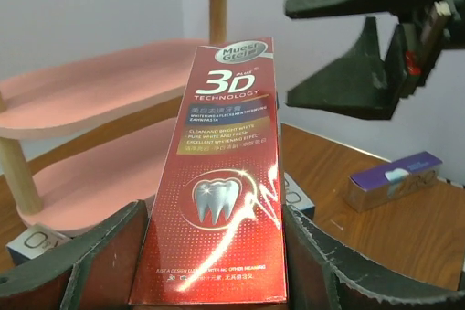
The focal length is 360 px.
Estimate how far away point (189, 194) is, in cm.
15.5
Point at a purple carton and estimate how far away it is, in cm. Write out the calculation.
Pixel: (385, 183)
Opposite edges: (387, 163), (399, 197)
Apparent size = sqrt((399 - 387)^2 + (197 - 163)^2) = 36 px
Real size: about 6.0 cm
Depth = focal length * real size / apparent size = 360 * 6.0 / 36 = 60.0 cm
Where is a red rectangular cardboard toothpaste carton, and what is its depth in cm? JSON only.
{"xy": [211, 286], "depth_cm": 12.2}
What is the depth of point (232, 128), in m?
0.184
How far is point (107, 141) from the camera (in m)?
0.717
